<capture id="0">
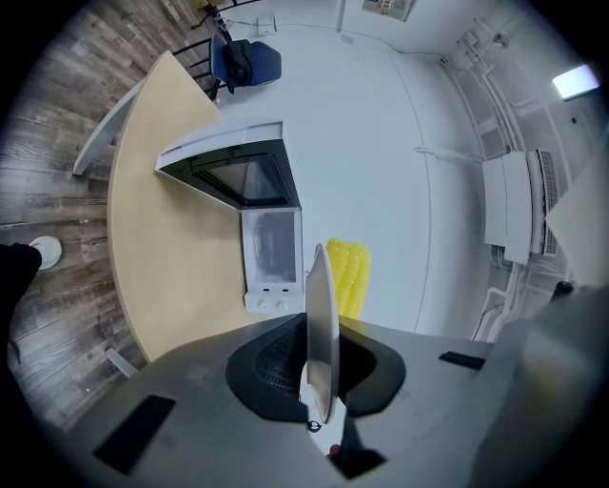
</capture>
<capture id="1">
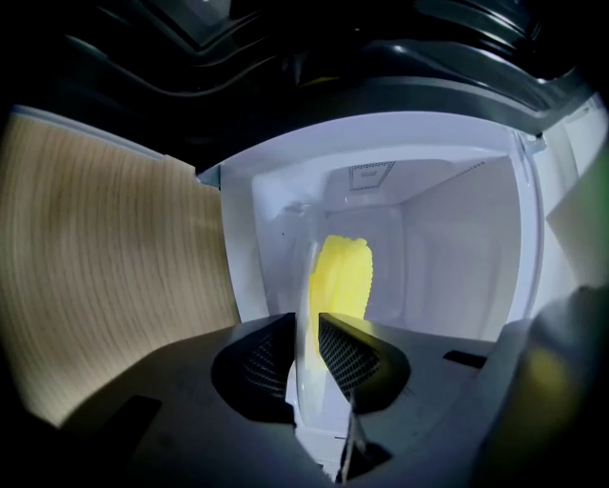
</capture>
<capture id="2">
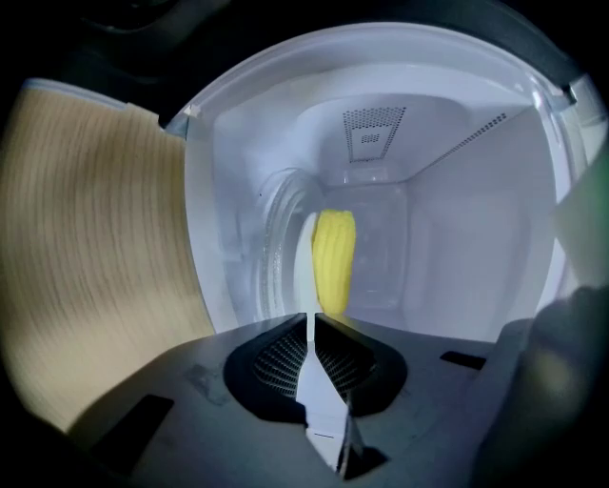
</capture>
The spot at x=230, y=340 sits 2.4 in from the camera.
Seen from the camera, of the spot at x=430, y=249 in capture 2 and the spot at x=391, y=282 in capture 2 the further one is the spot at x=391, y=282 in capture 2.
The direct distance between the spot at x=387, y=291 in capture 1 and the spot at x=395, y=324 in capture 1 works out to 3.6 in.
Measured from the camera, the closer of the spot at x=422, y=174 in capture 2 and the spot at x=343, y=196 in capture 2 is the spot at x=422, y=174 in capture 2.
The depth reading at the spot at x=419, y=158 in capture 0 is 36.5 in.
